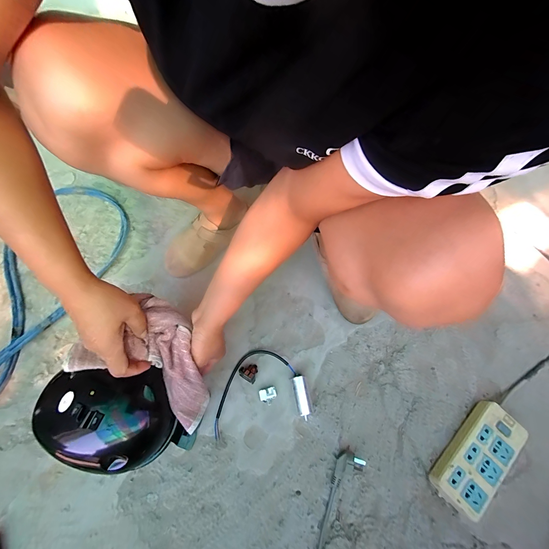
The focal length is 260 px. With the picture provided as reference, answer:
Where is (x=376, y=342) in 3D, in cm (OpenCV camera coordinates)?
(21.9, 14.6, 56.9)

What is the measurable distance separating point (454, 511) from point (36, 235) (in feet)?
2.408

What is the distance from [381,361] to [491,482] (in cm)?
24.3

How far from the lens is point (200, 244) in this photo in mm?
591

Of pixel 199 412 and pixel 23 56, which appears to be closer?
pixel 23 56

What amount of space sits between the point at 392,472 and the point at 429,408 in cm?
14.0

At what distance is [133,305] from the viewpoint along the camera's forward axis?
340 mm

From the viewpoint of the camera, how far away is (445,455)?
1.572 feet

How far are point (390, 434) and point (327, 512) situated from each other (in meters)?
0.173

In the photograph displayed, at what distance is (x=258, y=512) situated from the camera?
439mm

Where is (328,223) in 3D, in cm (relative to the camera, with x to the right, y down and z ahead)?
(5.9, -5.6, 28.9)

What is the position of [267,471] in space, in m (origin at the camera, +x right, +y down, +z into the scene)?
(-0.012, 0.346, 0.465)

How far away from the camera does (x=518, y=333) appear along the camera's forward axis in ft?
1.916

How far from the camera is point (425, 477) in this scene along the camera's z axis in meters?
0.473

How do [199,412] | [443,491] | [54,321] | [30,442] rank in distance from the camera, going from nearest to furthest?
[199,412], [443,491], [30,442], [54,321]

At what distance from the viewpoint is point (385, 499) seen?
462mm

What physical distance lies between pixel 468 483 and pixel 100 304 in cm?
63.3

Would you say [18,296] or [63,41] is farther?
[18,296]

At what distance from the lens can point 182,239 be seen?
0.615 meters

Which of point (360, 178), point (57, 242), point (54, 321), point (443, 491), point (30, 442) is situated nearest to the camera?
point (360, 178)

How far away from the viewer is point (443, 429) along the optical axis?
508 mm

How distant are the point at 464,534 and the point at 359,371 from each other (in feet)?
0.981
